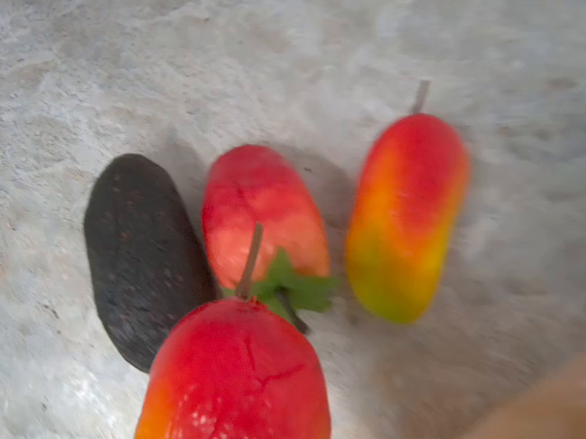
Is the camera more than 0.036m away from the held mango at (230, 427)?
Yes
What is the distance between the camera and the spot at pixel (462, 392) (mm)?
182
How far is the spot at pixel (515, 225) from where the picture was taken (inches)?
7.6
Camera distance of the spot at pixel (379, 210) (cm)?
15.7
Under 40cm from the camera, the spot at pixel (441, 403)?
Yes
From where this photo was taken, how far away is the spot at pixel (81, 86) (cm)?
19.7
